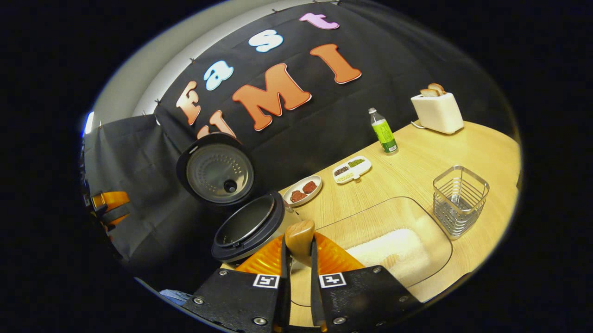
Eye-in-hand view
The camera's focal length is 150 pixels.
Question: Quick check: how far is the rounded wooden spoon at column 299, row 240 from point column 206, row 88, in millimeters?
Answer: ~1085 mm

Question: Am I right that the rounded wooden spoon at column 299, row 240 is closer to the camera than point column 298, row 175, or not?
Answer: yep

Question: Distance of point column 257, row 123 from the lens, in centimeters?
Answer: It's about 77.8 cm away.

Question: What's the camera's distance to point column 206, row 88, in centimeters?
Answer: The camera is 69.5 cm from point column 206, row 88.

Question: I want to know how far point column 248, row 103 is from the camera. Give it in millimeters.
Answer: Estimated at 726 mm.

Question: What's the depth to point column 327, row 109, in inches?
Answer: I'd say 27.8 in.

